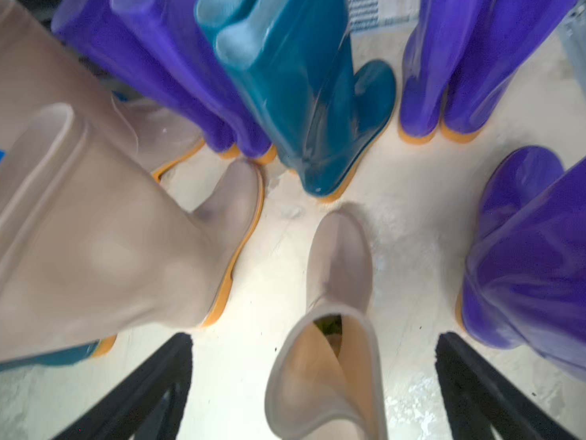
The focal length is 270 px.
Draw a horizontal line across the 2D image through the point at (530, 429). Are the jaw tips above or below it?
above
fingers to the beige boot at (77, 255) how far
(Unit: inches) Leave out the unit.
8.3
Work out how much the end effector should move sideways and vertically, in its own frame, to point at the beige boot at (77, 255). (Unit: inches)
7.2 left, 1.5 down
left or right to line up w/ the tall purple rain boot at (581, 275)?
right
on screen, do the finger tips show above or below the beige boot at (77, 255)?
below
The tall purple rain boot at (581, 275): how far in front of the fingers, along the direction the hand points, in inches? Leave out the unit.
2.1
